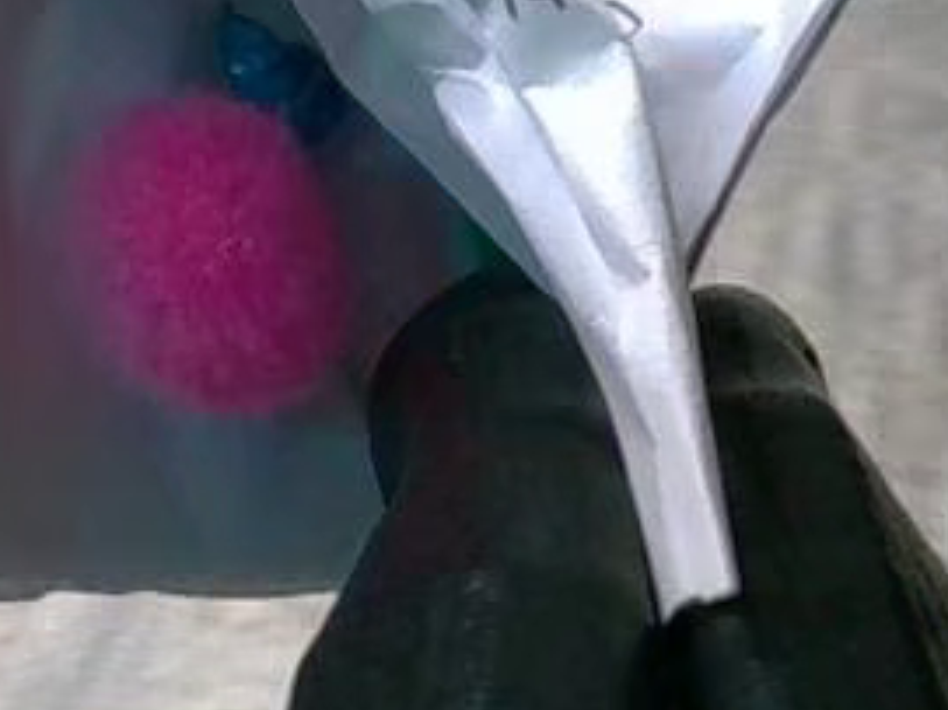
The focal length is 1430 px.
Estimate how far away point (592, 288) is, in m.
0.072
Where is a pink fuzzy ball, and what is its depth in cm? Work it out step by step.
Position in the image: (201, 225)
Opposite edges: (170, 104), (250, 412)
Span in the image = √((250 - 170)² + (412 - 104)²) = 318 px
Actual span ≈ 2.3 cm
Distance = focal length × actual span / span in the image = 1430 × 2.3 / 318 = 10.3 cm
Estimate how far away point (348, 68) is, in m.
0.089
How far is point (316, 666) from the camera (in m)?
0.063
